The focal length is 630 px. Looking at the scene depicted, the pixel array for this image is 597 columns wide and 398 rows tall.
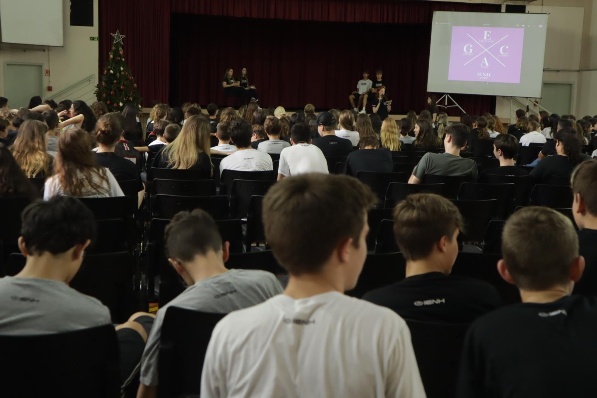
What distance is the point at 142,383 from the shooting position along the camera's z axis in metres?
2.14

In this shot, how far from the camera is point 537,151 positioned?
28.4ft

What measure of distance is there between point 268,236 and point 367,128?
6.19m

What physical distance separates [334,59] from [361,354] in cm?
1785

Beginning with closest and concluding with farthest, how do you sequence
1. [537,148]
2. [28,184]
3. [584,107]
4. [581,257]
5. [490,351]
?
[490,351], [581,257], [28,184], [537,148], [584,107]

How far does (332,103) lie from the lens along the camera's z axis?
61.8 feet

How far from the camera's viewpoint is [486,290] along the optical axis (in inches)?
84.3

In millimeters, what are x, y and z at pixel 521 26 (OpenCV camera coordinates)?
(5347, -4135, 15047)

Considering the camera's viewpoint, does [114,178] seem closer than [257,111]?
Yes

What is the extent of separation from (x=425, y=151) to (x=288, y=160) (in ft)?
9.95

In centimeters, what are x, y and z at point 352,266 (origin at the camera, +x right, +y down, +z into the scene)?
(12, 15, 142)

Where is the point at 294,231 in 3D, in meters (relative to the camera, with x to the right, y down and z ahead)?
(-0.01, 0.07, 1.35)

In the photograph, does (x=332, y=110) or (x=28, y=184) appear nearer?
(x=28, y=184)

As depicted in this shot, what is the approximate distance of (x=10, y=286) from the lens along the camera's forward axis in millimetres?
1968

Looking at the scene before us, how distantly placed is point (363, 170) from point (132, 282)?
11.2 feet

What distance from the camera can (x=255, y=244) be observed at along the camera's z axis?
17.6 feet

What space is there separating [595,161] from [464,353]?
5.88 ft

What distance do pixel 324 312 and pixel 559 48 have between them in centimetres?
1776

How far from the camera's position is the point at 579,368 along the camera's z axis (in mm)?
1516

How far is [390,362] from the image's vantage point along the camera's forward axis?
51.6 inches

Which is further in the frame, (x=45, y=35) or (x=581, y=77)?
(x=581, y=77)

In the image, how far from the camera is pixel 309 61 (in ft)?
60.7

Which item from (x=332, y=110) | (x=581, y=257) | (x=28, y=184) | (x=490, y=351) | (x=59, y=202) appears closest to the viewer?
(x=490, y=351)
